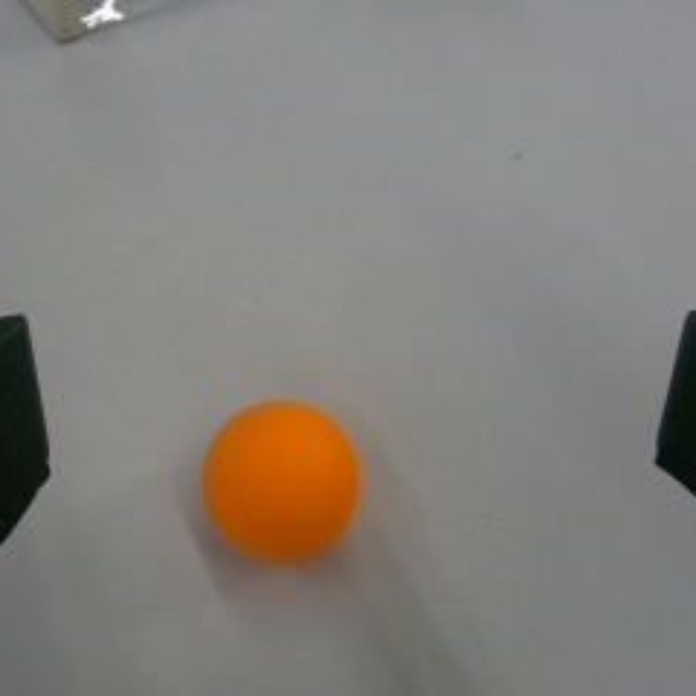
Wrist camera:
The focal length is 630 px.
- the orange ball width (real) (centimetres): 3.9
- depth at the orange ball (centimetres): 14.9
